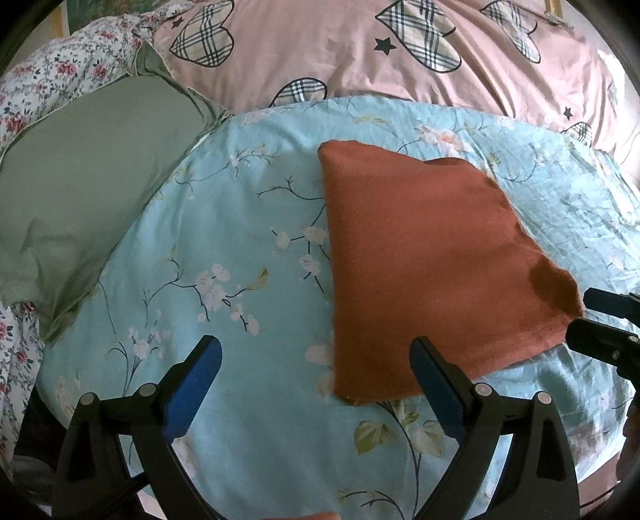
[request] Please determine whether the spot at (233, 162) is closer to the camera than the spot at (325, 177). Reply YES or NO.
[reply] NO.
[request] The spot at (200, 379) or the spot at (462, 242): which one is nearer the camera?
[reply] The spot at (200, 379) is closer.
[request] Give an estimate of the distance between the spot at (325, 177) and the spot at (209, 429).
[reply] About 269 mm, straight-line.
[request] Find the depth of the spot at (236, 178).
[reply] I'd estimate 362 mm.
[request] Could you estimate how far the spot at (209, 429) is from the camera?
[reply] 155 mm from the camera.
